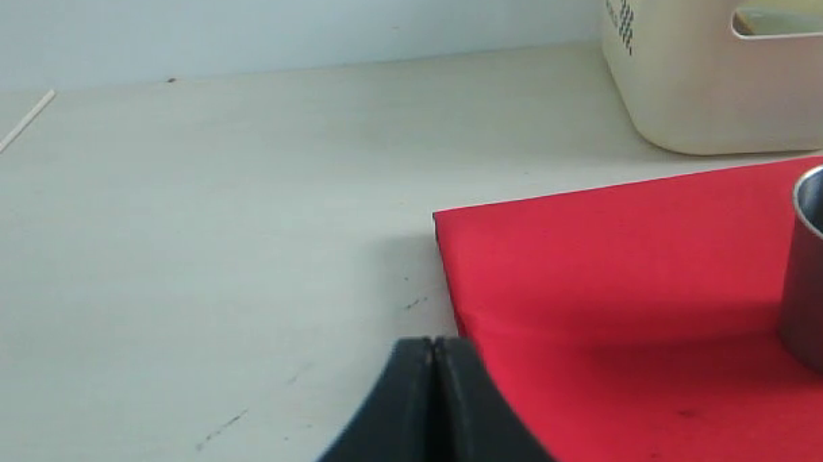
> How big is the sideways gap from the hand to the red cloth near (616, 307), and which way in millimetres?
right 96 mm
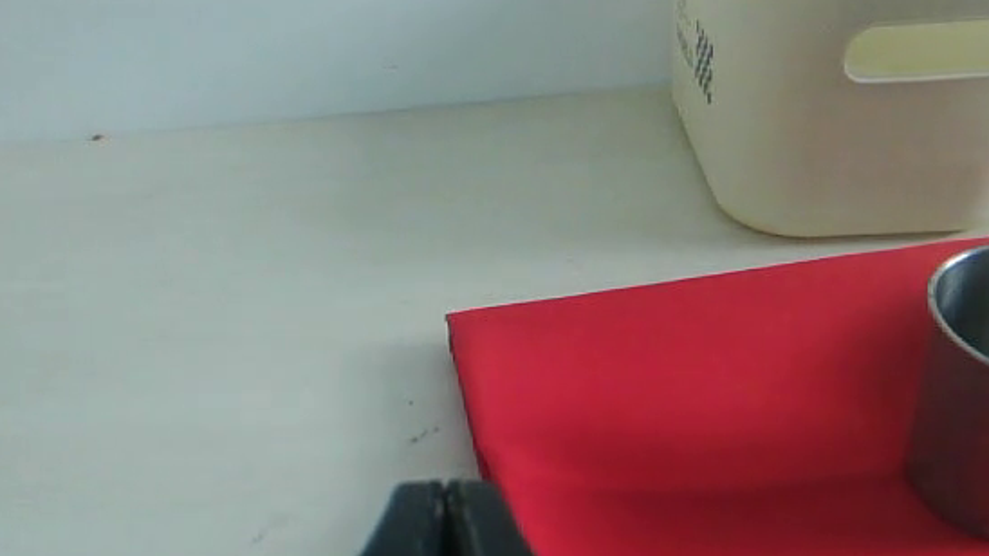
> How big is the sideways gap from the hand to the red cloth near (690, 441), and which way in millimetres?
right 96 mm
